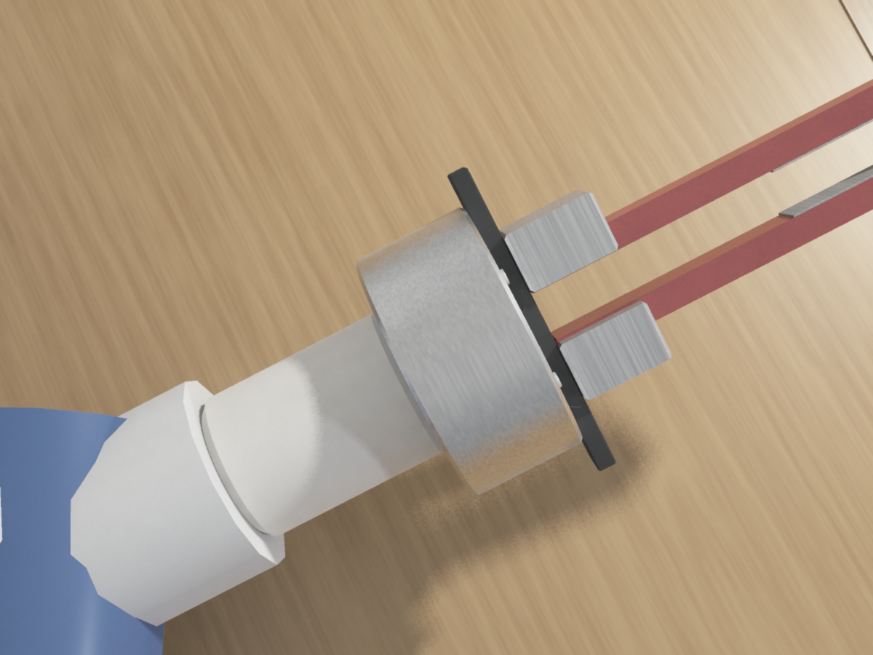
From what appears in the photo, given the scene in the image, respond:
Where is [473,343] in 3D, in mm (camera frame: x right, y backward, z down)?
(10, -322, 4)

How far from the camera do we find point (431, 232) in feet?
1.129

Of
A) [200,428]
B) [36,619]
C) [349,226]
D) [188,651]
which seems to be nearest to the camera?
[36,619]

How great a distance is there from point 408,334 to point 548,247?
2.03 inches

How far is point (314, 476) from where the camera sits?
0.343 metres

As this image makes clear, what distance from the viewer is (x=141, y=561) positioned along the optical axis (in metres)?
0.336

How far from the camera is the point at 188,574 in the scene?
0.342 meters

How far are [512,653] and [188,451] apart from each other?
0.504ft

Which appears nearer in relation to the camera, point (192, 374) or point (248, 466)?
point (248, 466)

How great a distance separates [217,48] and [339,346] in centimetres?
19.3

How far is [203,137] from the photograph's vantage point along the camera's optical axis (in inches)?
18.80

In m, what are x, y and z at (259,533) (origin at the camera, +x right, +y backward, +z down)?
(-0.053, -0.355, 0.061)

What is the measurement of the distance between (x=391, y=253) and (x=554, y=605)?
15.7 centimetres

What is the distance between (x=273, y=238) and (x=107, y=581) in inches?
6.69

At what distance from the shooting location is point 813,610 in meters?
0.427

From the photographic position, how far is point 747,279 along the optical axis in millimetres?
460

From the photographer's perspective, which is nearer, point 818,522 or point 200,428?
point 200,428

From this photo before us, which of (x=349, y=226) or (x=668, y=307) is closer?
(x=668, y=307)

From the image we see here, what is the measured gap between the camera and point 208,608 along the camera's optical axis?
429mm

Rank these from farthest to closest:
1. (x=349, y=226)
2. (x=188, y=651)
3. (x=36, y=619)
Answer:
(x=349, y=226) > (x=188, y=651) > (x=36, y=619)

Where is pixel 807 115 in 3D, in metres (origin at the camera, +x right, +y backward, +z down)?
(0.111, -0.356, -0.063)

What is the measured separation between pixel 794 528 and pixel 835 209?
137 millimetres

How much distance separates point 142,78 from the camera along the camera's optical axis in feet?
1.590
